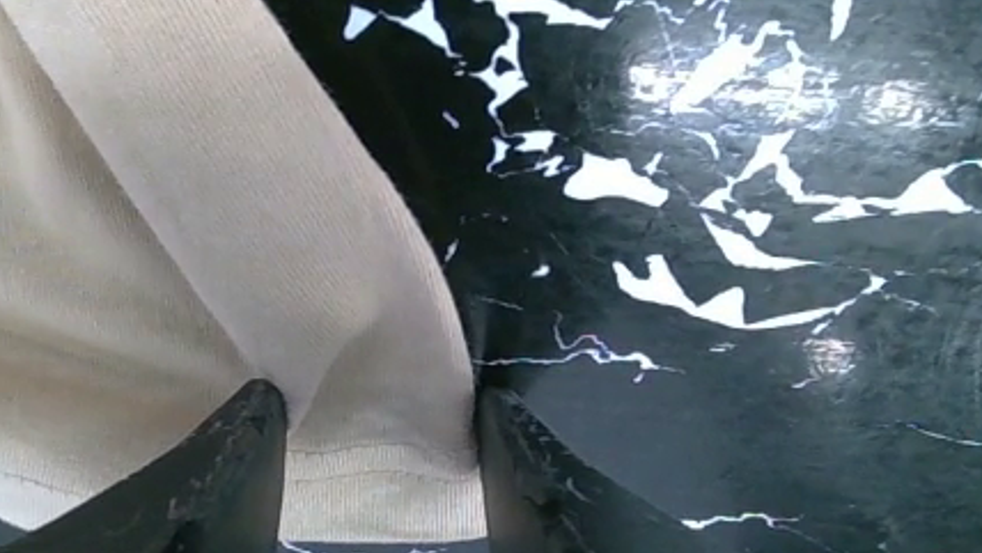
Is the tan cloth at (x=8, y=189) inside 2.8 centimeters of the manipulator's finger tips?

No.

